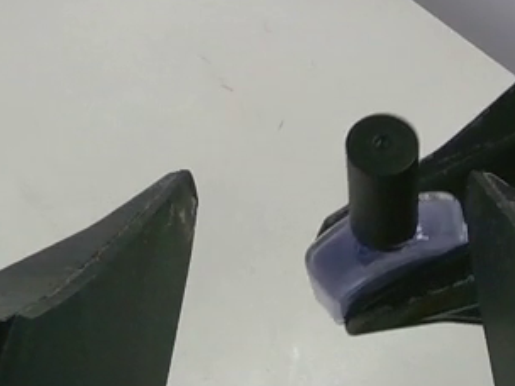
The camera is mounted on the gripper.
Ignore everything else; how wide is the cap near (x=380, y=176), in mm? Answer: About 14 millimeters.
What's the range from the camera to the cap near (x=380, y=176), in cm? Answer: About 12.9 centimeters.
